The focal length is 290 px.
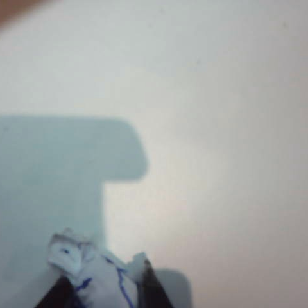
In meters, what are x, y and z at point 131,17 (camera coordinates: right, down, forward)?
(-0.009, -0.056, 0.120)

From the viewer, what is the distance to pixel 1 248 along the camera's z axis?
0.104 m

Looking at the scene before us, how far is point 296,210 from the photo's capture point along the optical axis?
122mm

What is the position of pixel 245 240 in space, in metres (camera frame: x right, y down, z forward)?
(0.036, 0.035, 0.118)

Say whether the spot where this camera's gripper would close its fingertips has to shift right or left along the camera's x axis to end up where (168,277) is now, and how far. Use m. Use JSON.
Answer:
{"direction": "right", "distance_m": 0.019}

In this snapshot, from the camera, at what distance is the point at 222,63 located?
4.89 inches

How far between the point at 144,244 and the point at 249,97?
7.4cm

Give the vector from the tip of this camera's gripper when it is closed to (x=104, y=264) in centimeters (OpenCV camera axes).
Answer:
(-0.4, 0.1, 1.0)

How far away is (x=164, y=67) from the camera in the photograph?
0.394 feet

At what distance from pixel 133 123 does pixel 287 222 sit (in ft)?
0.244

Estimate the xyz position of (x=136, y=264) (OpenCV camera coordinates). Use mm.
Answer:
(-6, 42, 111)

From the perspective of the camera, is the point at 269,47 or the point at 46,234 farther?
the point at 269,47

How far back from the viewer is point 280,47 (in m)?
0.129

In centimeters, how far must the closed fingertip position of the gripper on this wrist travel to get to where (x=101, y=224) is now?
2.0

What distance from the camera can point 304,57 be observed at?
13.0 centimetres

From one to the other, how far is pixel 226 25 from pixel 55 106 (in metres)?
0.079

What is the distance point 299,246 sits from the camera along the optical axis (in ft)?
0.397

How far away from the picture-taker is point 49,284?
0.105 meters

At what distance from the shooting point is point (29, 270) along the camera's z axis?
10.5 centimetres

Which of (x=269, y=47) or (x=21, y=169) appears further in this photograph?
(x=269, y=47)

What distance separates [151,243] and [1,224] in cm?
5.6

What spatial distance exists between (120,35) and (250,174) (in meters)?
0.077

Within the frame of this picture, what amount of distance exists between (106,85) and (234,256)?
0.085 metres
